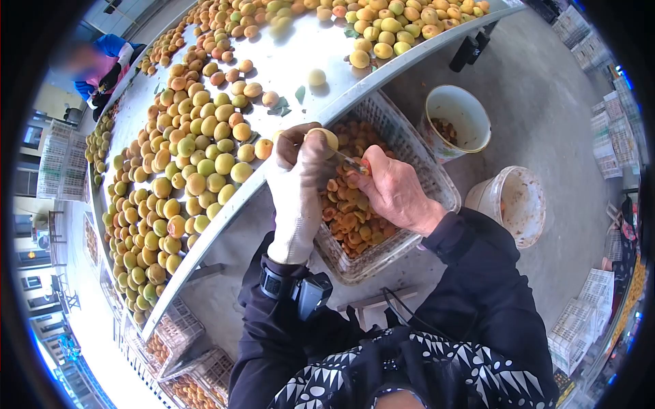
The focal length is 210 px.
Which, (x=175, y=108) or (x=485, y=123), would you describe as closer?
(x=175, y=108)

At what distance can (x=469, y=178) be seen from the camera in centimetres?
68.0

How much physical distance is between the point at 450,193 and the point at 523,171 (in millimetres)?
347

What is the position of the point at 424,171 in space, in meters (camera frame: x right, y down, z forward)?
(0.241, -0.125, 0.527)

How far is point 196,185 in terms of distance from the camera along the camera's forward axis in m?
0.32

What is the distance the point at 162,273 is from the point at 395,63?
2.208ft

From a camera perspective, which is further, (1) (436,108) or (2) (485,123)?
(1) (436,108)

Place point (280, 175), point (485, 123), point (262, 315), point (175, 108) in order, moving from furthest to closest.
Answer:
point (485, 123) → point (175, 108) → point (262, 315) → point (280, 175)

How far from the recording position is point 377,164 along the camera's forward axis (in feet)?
0.79

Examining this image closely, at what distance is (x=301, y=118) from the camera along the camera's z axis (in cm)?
35.4

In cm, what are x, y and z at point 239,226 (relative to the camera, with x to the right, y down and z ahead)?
(-36.8, 3.5, 75.2)

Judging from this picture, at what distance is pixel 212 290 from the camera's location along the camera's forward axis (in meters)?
0.81

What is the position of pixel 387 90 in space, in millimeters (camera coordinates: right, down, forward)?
(195, -478, 666)

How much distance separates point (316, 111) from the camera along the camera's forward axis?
35.4 centimetres

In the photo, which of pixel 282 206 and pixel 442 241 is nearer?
pixel 282 206

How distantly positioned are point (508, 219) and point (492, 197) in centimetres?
27.4

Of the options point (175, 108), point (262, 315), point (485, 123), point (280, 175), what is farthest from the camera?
point (485, 123)

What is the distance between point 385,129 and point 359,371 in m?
0.60

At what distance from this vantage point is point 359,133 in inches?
25.44

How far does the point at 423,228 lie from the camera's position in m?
0.26

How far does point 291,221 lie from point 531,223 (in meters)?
0.78

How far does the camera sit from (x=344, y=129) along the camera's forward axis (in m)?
0.67

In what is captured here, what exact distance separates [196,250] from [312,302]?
0.24 meters
